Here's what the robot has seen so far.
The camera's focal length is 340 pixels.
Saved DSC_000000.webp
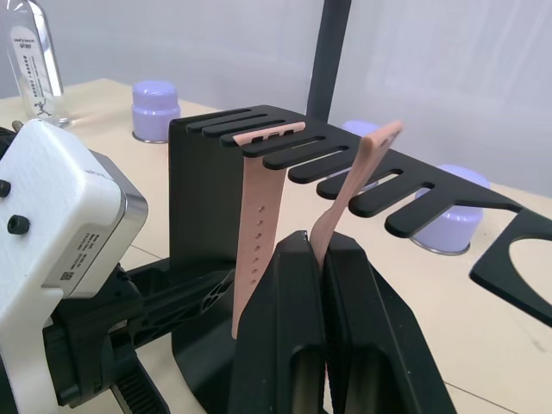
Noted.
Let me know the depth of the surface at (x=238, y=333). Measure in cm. 6.3
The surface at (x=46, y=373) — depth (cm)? 10.3
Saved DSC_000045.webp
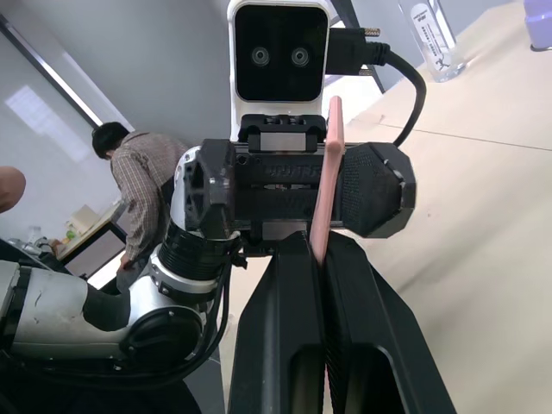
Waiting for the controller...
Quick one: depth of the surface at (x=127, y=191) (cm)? 110.8
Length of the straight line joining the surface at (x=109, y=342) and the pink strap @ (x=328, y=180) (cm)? 27.0
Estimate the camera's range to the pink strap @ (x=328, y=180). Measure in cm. 7.7
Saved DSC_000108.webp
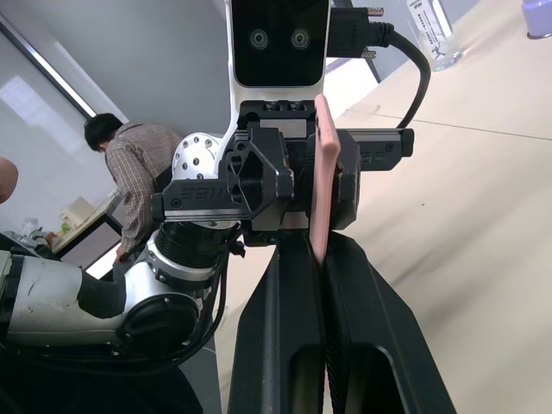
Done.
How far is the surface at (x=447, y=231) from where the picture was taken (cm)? 30.0
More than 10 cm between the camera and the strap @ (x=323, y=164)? nope
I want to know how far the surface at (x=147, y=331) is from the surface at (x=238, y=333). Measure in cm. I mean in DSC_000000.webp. 9.7
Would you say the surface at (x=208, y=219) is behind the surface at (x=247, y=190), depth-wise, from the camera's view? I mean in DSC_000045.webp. nope
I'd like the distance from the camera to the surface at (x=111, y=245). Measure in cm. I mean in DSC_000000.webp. 9.8
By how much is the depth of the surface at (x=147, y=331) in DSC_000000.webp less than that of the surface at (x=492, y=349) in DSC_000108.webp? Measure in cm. 6.4
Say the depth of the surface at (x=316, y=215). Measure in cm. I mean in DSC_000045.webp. 8.0
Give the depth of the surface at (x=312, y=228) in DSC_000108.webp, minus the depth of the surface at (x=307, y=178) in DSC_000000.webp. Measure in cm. -2.1
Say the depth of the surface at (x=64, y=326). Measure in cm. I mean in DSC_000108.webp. 24.9
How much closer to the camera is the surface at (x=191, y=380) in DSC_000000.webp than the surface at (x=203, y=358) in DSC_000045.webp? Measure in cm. 9.9
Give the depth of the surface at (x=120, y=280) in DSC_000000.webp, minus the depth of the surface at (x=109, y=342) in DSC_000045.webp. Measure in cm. -14.2
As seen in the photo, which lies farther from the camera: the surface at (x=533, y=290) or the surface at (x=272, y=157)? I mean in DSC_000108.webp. surface at (x=533, y=290)
